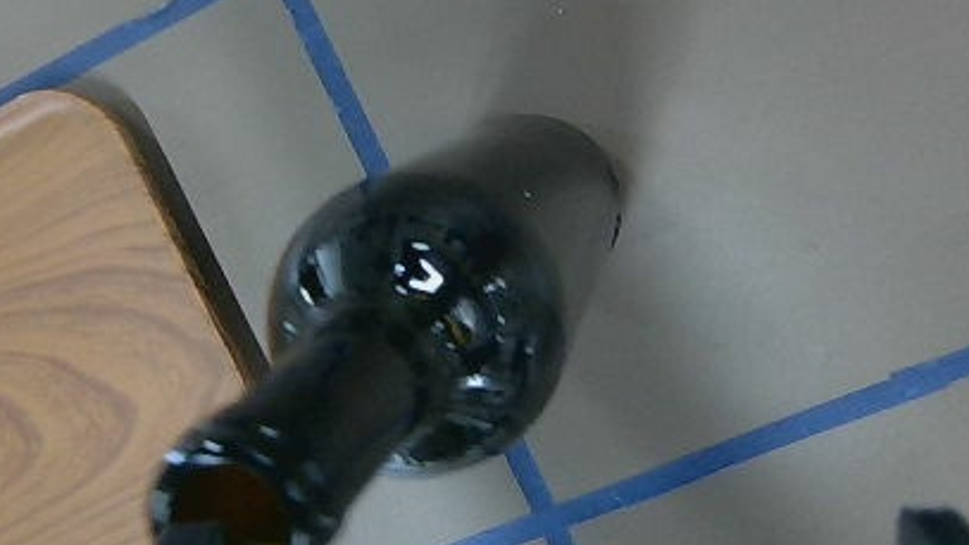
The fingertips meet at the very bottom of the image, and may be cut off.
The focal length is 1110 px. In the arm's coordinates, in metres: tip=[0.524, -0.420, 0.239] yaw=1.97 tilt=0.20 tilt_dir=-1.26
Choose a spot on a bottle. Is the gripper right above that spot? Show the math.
Bottle: pixel (444, 301)
Going straight down, the gripper lands at: (642, 225)
Error right in the picture ≈ -0.031 m
Error up in the picture ≈ 0.015 m, after correcting for the viewing angle (in raw pixels, the point is below the landing spot)
Picture right, in the arm's axes = (cos(yaw), sin(yaw)) = (cos(1.97), sin(1.97)) = (-0.389, 0.921)
Picture up, in the arm's axes = (-sin(yaw), cos(yaw)) = (-0.921, -0.389)
Move = error right × picture right + error up × picture up = -0.031 × (-0.389, 0.921) + 0.015 × (-0.921, -0.389) = (-0.002, -0.034) m
Goal = tip + move = (0.524, -0.420) + (-0.002, -0.034) = (0.522, -0.454) m
Length of the move = √((-0.002)² + (-0.034)²) = 0.034 m
Lined up (within 0.02 m)? 0.034 ≥ 0.02, so no
